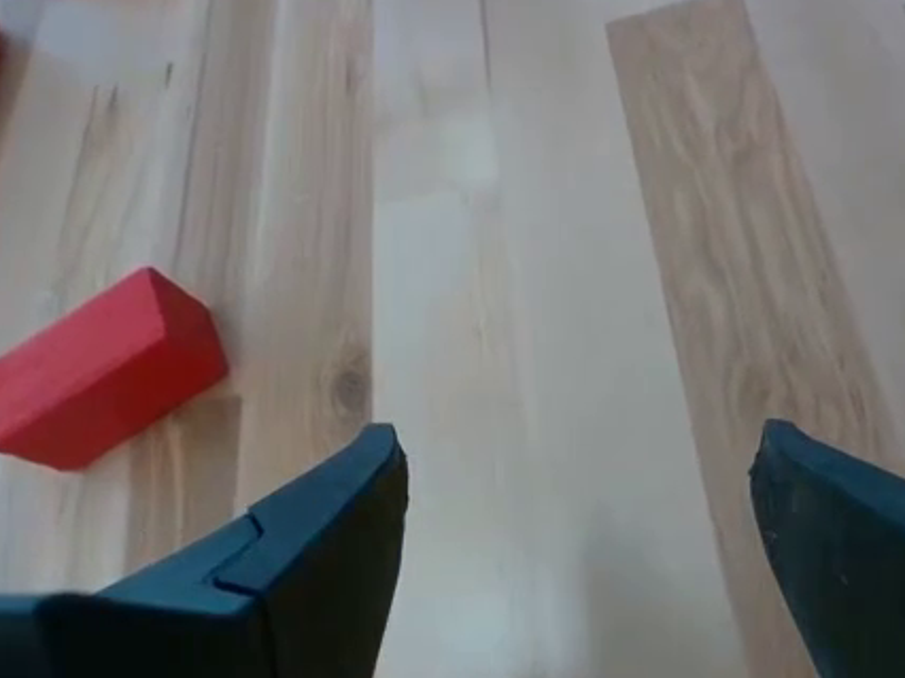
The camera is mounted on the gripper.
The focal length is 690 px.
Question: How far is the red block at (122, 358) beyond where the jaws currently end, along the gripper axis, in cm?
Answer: About 8.5 cm.

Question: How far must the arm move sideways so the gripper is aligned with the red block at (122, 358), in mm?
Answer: 122 mm to the left or so.

